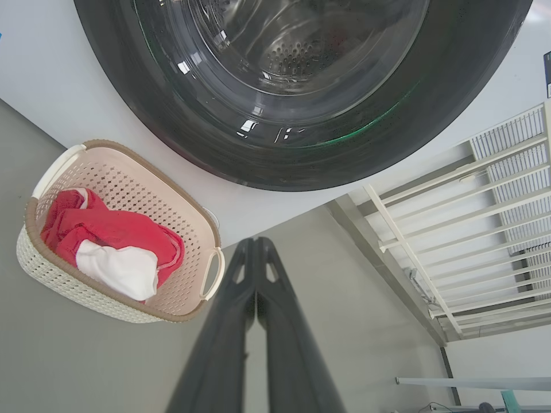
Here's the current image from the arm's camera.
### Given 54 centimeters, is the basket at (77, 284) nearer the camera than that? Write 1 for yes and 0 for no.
1

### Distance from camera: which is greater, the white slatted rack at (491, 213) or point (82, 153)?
The white slatted rack at (491, 213).

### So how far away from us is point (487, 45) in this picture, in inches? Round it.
11 inches.

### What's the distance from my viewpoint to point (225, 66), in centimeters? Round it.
39 centimeters.

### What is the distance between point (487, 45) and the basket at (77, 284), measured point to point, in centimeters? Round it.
53 centimeters.

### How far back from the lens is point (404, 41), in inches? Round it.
13 inches.

